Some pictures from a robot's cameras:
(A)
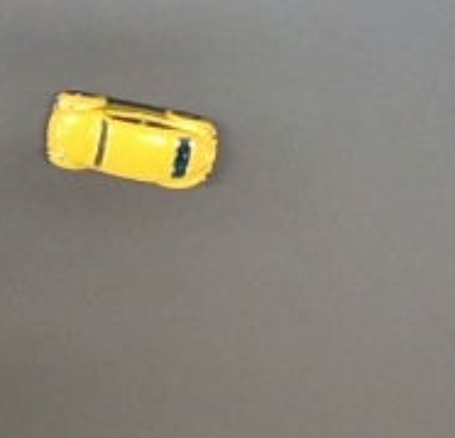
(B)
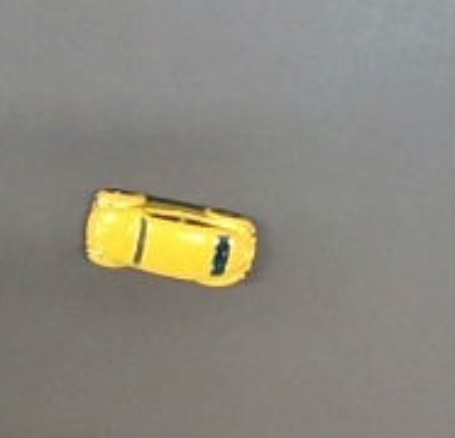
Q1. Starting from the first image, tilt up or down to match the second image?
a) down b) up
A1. b

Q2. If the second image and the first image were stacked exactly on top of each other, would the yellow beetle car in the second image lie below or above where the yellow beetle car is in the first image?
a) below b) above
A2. a

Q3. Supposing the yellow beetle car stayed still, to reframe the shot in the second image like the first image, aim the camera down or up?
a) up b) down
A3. b

